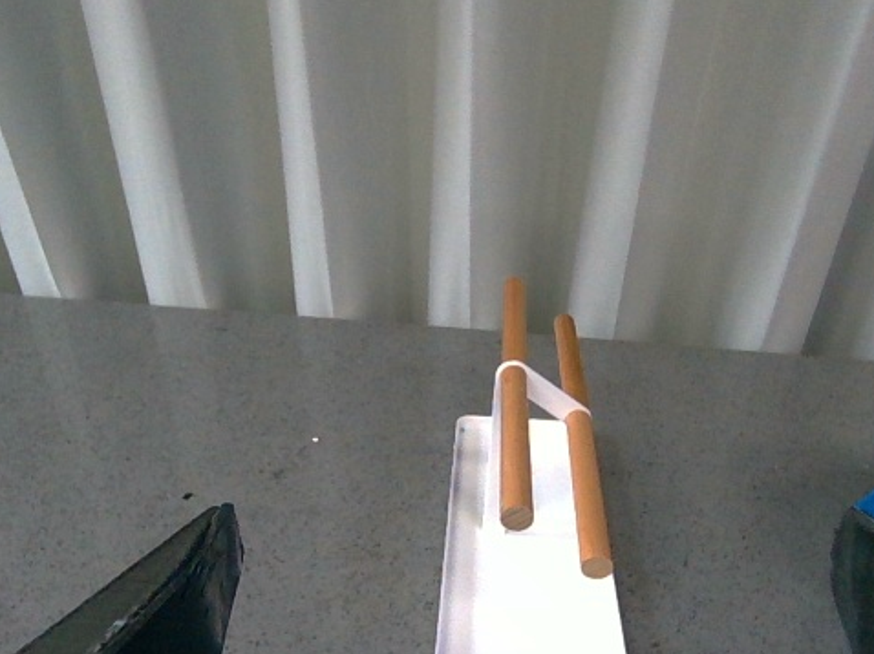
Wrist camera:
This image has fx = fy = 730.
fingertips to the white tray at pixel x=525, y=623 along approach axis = 21.7 centimetres.
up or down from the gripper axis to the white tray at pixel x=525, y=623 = Down.
